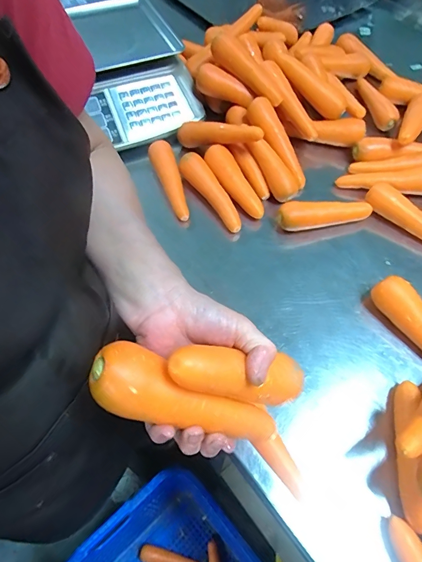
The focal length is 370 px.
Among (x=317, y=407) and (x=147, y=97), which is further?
(x=147, y=97)

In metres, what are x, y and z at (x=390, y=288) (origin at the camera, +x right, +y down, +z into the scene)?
(0.253, 0.010, 0.522)

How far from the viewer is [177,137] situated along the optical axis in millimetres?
729

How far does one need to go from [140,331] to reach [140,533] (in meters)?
0.988

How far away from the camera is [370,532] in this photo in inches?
15.97

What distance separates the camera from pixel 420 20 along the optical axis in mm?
1007

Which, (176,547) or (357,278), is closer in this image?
(357,278)

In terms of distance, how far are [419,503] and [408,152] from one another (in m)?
0.575

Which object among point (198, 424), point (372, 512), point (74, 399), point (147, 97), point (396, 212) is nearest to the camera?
point (198, 424)

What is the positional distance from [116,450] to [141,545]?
689mm

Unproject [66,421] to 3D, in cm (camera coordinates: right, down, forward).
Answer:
(-14.5, 14.1, 37.2)

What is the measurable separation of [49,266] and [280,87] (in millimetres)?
625

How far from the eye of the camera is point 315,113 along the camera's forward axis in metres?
0.740

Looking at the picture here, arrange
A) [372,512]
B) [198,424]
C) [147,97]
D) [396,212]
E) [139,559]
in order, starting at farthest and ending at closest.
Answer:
[139,559] → [147,97] → [396,212] → [372,512] → [198,424]

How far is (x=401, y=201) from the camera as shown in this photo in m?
0.616

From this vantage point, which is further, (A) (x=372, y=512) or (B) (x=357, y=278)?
(B) (x=357, y=278)

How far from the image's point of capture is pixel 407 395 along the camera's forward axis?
45.6cm

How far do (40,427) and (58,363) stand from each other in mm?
63

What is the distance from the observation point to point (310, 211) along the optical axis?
0.587m

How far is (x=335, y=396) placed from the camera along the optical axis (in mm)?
480

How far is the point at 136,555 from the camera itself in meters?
0.985

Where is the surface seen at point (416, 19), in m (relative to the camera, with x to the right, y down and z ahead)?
(0.563, -0.717, 1.011)

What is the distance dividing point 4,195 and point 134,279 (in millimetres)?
111
